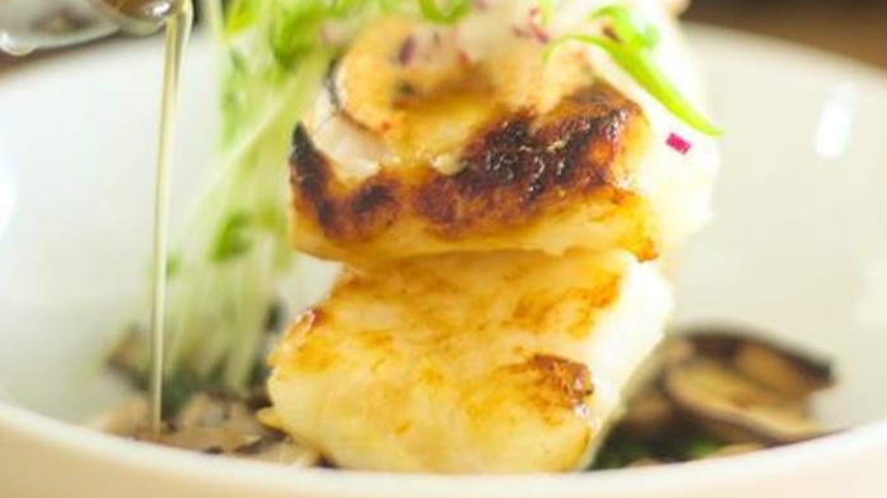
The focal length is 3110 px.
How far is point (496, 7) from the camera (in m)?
0.488
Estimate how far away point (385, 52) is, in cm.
48.1
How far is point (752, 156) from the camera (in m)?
0.589
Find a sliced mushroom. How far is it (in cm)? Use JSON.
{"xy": [736, 405], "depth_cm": 51.2}
